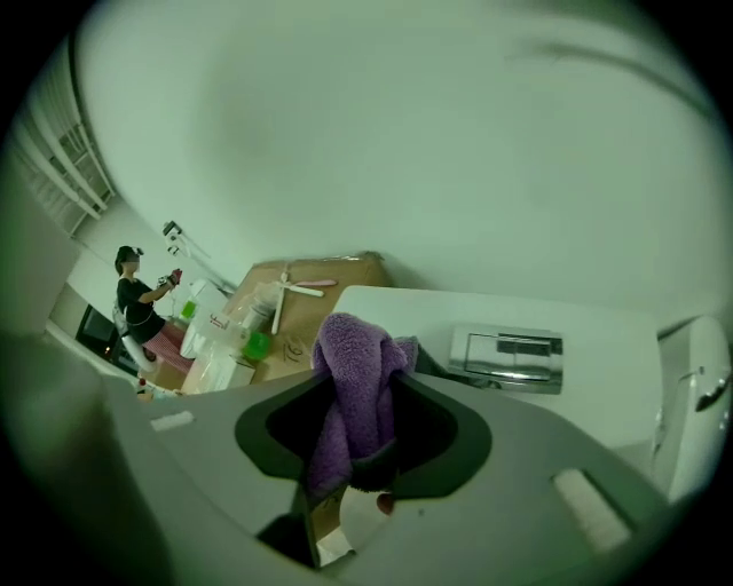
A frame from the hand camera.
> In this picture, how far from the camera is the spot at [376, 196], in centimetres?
25.0 cm
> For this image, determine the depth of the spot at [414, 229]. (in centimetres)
27.7 cm
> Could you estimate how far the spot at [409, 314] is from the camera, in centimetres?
17.4 cm
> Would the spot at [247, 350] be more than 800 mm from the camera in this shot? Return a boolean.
false
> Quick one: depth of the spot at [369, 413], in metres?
0.079 m
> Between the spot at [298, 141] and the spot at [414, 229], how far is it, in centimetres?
23.0 cm
